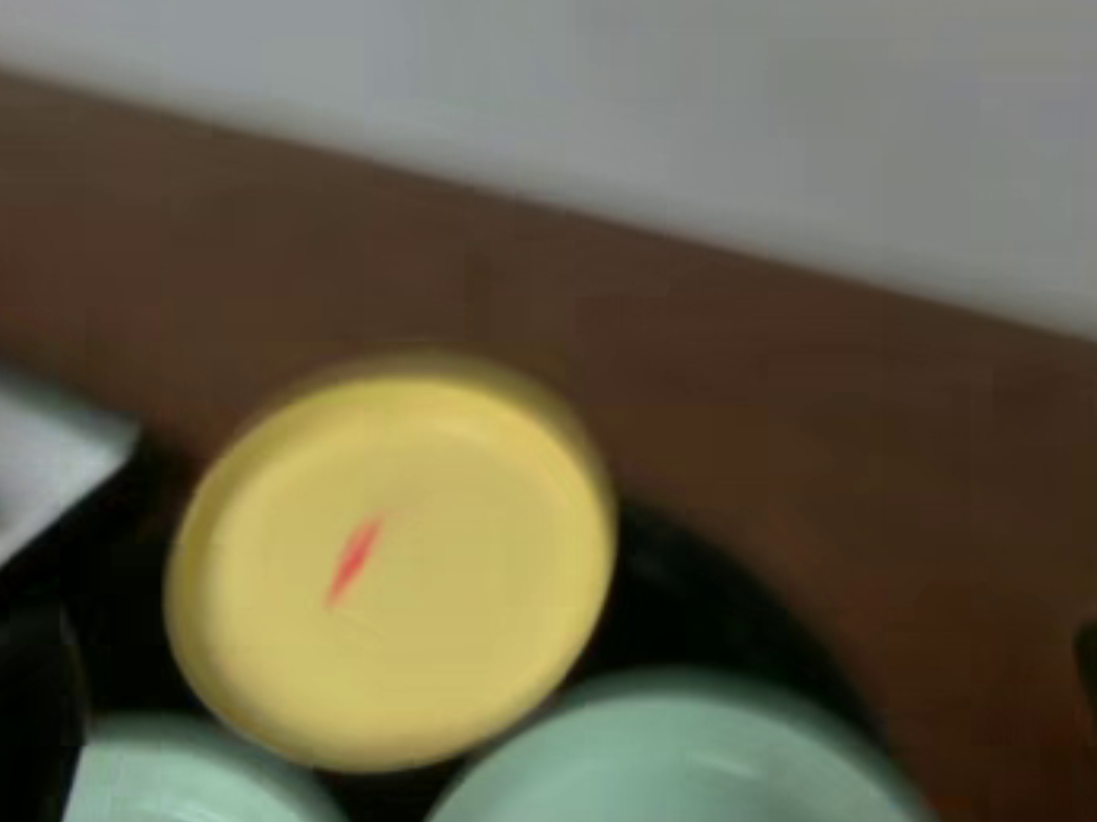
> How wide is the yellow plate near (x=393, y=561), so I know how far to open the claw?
Best guess: 19.5 cm.
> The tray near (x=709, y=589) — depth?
Roughly 45.2 cm from the viewpoint.
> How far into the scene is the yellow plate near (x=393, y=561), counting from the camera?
Maybe 44.7 cm.
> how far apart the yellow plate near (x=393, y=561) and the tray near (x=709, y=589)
Estimated: 13.9 cm.
